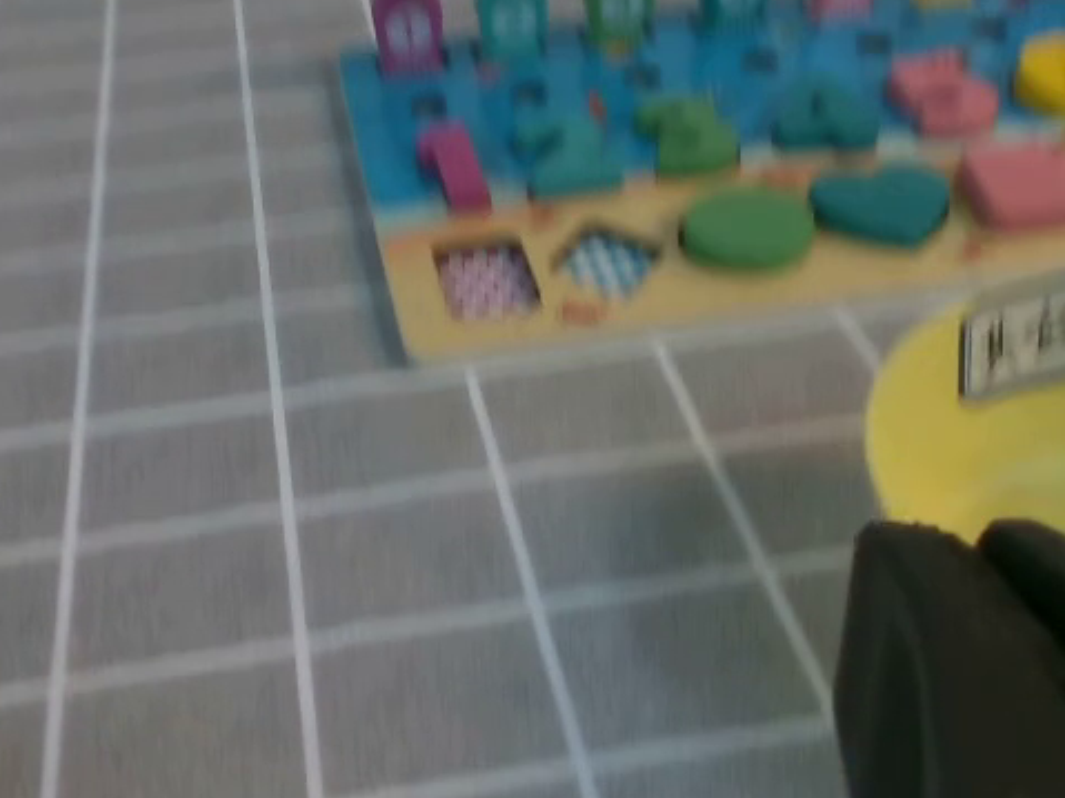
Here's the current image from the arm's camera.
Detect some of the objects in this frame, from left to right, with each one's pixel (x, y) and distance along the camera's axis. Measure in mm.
1. pink number puzzle piece: [445, 150], 391 mm
2. teal number puzzle piece: [570, 156], 384 mm
3. green number puzzle piece: [690, 134], 389 mm
4. green oval puzzle piece: [737, 227], 352 mm
5. teal heart puzzle piece: [817, 112], 392 mm
6. teal heart puzzle piece: [894, 205], 354 mm
7. pink number puzzle piece: [943, 101], 393 mm

